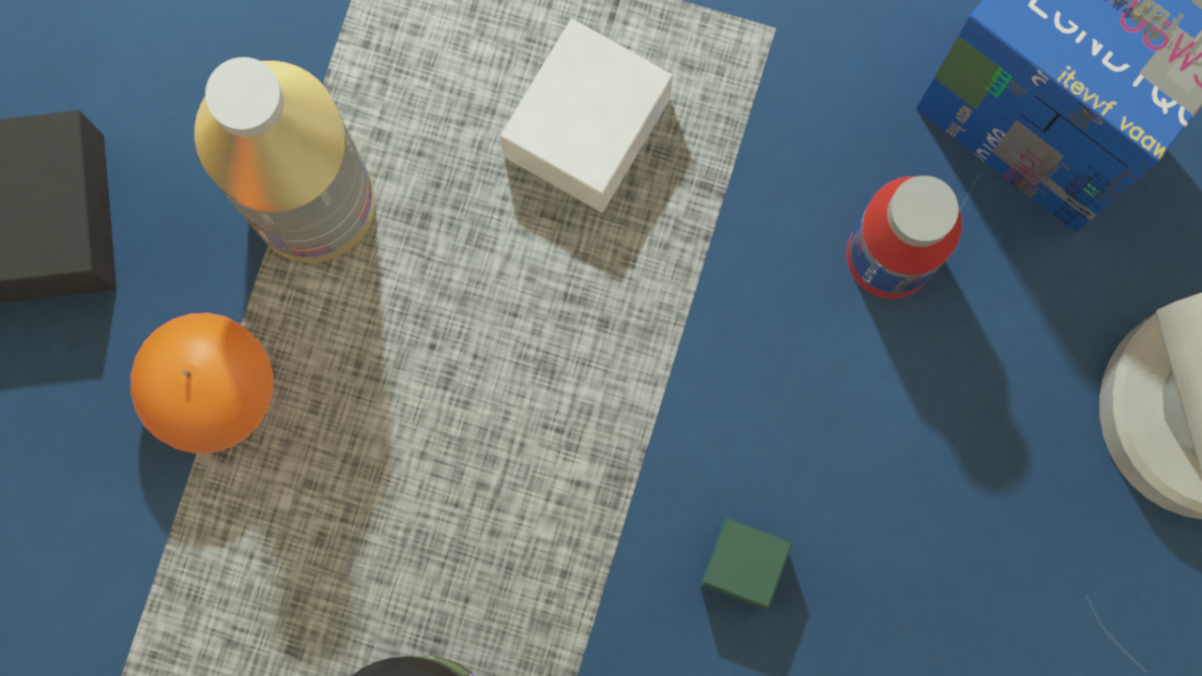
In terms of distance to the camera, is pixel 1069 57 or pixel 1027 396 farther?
pixel 1027 396

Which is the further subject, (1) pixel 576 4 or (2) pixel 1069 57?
(1) pixel 576 4

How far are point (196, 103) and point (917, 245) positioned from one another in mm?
374

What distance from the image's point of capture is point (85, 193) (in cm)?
97.5

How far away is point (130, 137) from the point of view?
3.381 feet

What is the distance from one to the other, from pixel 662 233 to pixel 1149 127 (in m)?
0.256

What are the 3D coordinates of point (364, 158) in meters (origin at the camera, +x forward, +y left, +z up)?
(1.029, 0.119, 0.091)

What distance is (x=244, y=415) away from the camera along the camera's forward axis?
0.962 meters

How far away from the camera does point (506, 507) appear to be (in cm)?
100.2

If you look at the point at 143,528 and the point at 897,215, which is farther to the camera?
the point at 143,528

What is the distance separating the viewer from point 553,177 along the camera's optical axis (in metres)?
1.009

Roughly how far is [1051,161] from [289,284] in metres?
0.377

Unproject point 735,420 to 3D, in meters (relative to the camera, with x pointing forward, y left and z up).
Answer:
(1.009, -0.067, -0.041)

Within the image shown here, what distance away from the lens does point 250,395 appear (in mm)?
961

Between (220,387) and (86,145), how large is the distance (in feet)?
0.466

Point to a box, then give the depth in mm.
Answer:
[586, 115], 987 mm

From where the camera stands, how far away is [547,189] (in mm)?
1026

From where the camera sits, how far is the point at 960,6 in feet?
3.414
